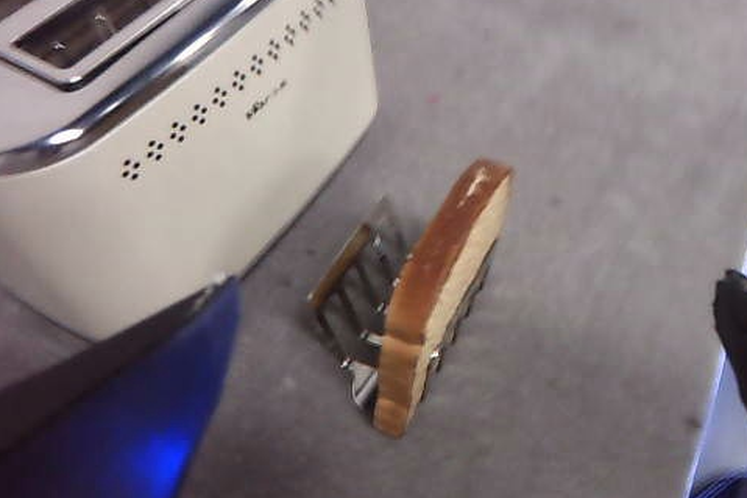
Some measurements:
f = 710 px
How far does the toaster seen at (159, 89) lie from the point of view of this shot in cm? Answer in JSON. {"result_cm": 31.1}
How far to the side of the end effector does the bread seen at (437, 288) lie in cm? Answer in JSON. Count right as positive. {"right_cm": -1.7}
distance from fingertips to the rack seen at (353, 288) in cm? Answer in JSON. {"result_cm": 32.3}
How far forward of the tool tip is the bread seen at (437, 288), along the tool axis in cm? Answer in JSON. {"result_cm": 12.1}
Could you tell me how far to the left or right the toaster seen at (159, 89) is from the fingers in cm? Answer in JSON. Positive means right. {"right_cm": -14.0}
